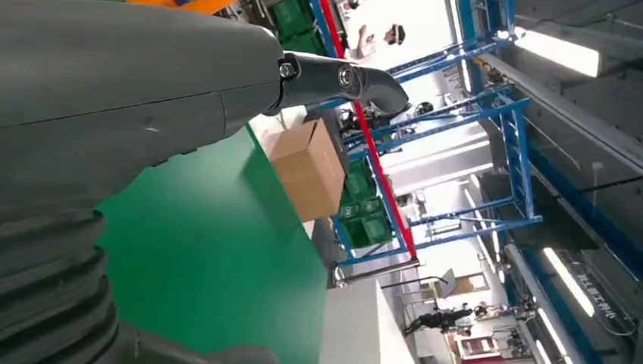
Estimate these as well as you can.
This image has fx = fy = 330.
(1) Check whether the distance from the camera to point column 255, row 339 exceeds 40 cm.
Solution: Yes.
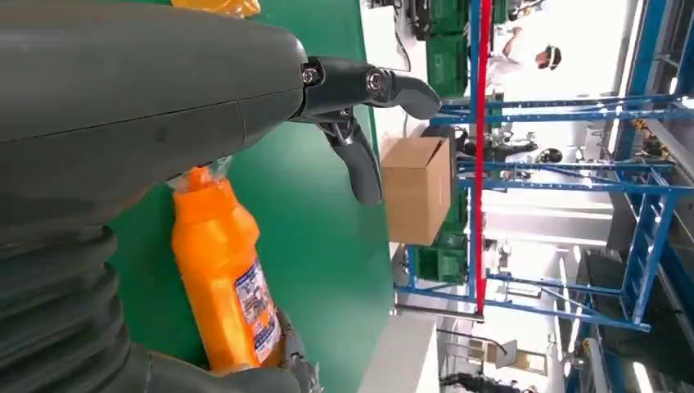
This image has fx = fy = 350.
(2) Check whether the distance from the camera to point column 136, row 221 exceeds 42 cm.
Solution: No.
